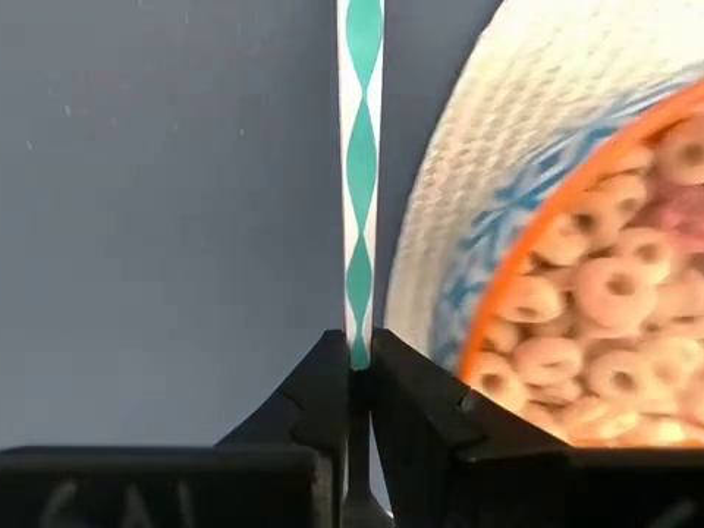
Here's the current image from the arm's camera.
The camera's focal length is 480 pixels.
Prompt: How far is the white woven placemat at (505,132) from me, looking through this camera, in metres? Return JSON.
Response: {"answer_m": 0.115}

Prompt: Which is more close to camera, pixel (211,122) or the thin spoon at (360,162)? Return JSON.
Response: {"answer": "thin spoon at (360,162)"}

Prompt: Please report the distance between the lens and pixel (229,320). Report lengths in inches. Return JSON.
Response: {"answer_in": 5.6}

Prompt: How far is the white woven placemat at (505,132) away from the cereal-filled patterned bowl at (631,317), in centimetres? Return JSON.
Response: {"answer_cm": 4.9}

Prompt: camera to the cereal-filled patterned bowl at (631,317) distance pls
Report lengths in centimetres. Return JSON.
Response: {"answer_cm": 10.6}

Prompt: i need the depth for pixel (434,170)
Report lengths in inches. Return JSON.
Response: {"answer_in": 4.7}

